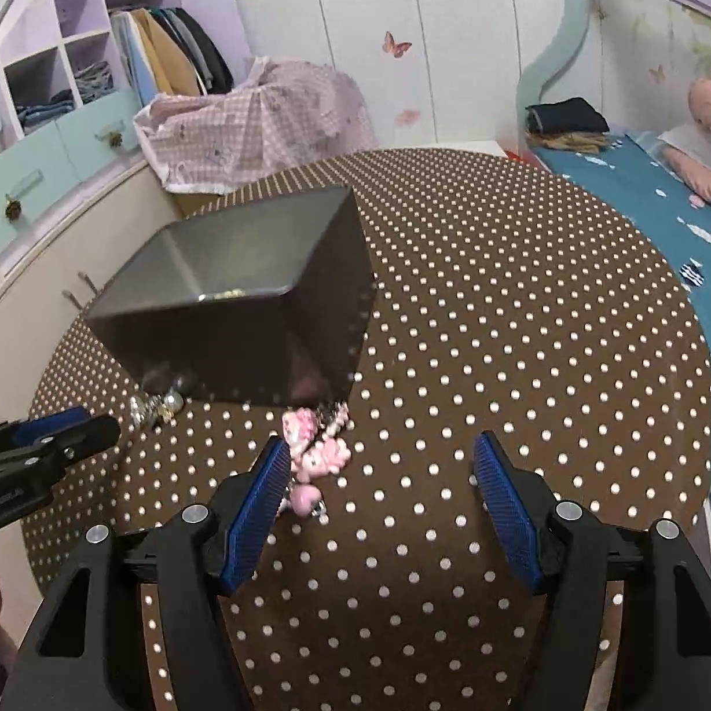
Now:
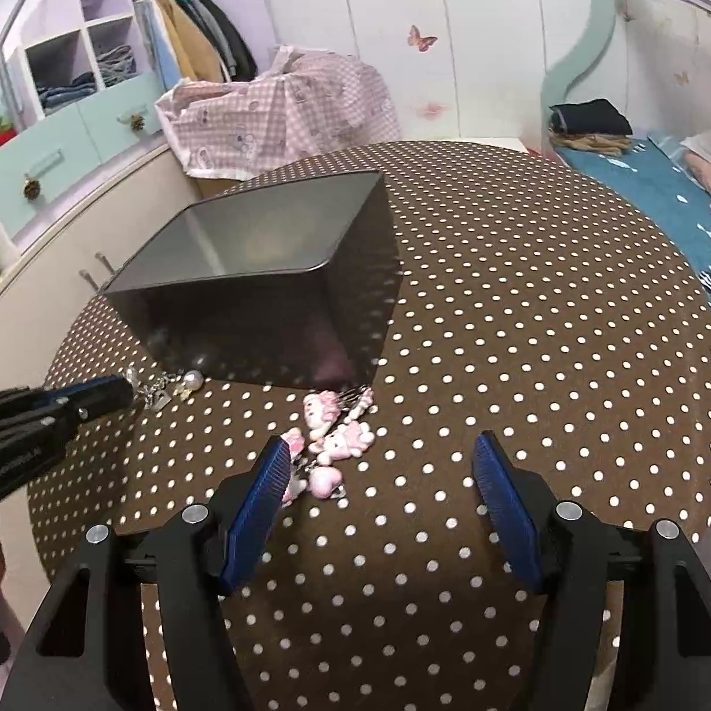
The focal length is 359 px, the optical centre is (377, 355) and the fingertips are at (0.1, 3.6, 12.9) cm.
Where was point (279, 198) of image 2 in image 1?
[252, 218]
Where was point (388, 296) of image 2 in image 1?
[362, 310]
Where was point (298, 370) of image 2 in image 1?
[275, 389]
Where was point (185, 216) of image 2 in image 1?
[162, 237]
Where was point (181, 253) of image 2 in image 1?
[159, 275]
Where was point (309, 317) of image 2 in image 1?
[283, 336]
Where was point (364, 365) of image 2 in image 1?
[340, 381]
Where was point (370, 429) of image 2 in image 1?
[347, 445]
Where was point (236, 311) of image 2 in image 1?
[213, 332]
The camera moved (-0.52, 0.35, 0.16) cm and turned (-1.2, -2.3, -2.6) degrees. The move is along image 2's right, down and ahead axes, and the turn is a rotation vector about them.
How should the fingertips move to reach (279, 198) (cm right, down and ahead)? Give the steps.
In image 1: (252, 218)
Lens distortion: too large to triangulate
Estimated depth ≈ 17.2 cm
Right of the camera ≈ -5.2 cm
Down from the camera ≈ -8.3 cm
From the fingertips = (right, down, depth) - fingertips = (-5.2, -8.3, 17.2) - (0.1, 3.6, 12.9) = (-5.3, -11.9, 4.3) cm
Between the fingers? no
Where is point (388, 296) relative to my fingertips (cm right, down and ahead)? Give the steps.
In image 1: (362, 310)
Lens distortion: small
Without the rotation = (362, 310) rotated by (1.2, 2.3, 2.6) degrees = (379, 302)
Disparity in x = 379 - 388 = -9 px, too small to triangulate
Estimated depth ≈ 18.7 cm
Right of the camera = (x - centre x) · depth / focal length = (388 - 377) · 18.7 / 359 = 0.6 cm
Down from the camera = (y - centre y) · depth / focal length = (296 - 355) · 18.7 / 359 = -3.1 cm
From the fingertips = (right, down, depth) - fingertips = (0.6, -3.1, 18.7) - (0.1, 3.6, 12.9) = (0.5, -6.7, 5.8) cm
Between the fingers? no
